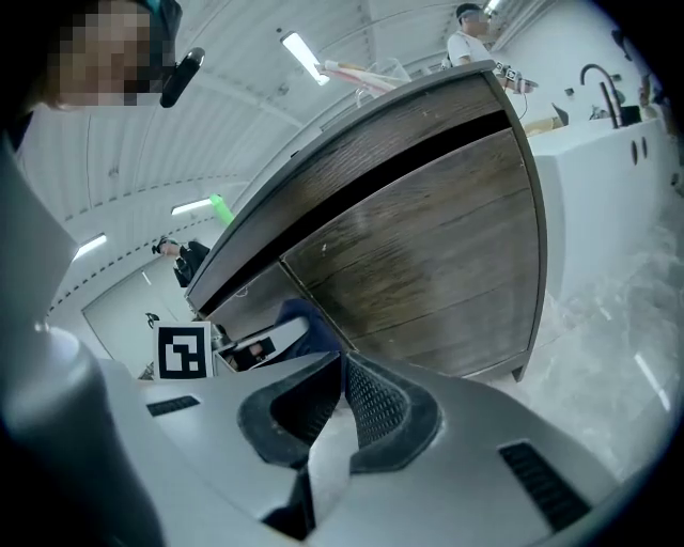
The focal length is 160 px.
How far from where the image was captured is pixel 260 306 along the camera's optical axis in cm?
29.9

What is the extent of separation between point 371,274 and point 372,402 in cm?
16.9

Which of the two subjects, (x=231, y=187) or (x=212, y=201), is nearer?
(x=212, y=201)

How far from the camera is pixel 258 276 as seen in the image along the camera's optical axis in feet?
0.874

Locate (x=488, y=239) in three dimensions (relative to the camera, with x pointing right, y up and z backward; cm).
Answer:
(19.1, 4.2, -16.8)

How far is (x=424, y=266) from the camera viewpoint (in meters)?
0.204

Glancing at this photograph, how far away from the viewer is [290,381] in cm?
6.4

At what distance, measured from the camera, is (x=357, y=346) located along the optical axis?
0.302 m

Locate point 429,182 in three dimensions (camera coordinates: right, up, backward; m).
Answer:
(0.097, 0.102, -0.157)

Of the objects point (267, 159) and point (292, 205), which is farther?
point (267, 159)

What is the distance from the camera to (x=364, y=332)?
280 millimetres

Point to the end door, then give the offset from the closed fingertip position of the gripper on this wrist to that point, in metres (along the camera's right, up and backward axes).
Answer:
(438, 266), offset (0.136, 0.061, -0.093)

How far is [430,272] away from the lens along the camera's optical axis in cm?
20.6

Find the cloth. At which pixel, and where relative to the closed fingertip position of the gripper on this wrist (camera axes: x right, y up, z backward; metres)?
[317, 340], offset (-0.031, -0.051, -0.127)

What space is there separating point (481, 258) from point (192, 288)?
0.602 m

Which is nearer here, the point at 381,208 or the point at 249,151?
the point at 381,208

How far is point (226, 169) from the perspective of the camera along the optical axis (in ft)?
8.816

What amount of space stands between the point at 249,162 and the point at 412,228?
447.1 centimetres
